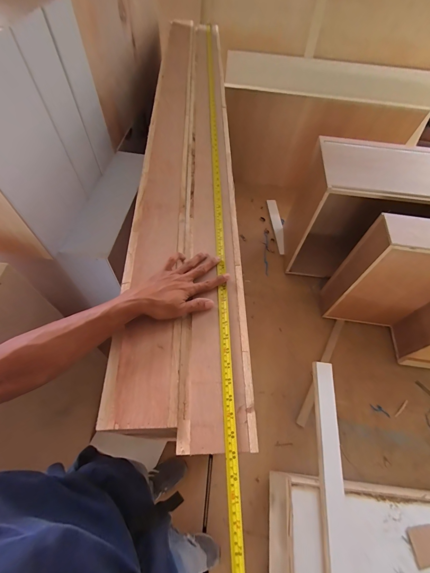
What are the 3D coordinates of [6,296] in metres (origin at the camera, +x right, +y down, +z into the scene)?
(-0.503, 0.025, 0.641)

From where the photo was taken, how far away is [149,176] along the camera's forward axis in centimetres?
67.6

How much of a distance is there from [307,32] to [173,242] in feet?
5.96

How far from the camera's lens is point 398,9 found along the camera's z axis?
1482 millimetres

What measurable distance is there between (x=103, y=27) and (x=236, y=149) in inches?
41.34

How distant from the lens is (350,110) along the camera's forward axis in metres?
1.54

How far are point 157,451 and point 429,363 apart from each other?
1.42 m

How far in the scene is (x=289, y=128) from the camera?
64.81 inches

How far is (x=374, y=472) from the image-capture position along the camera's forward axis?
1138 millimetres

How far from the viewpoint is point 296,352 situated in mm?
1401

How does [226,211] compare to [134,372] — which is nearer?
[134,372]

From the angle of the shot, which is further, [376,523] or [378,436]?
[378,436]

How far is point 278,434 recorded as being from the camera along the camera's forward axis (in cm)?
124.5

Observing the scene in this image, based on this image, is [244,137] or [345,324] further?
[244,137]

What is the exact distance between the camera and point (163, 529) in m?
0.46

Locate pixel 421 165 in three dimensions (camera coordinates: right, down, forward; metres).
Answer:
(0.811, -0.475, 1.045)

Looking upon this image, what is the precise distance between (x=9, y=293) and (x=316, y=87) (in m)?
2.03

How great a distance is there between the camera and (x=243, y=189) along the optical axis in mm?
1940

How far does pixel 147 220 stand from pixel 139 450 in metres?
1.03

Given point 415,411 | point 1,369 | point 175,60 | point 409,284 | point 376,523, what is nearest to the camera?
point 1,369

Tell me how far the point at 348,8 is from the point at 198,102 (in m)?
1.39

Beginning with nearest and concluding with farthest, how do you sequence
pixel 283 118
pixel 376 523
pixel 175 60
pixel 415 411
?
1. pixel 376 523
2. pixel 175 60
3. pixel 415 411
4. pixel 283 118

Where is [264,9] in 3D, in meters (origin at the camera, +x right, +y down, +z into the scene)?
(0.280, -1.575, 1.510)
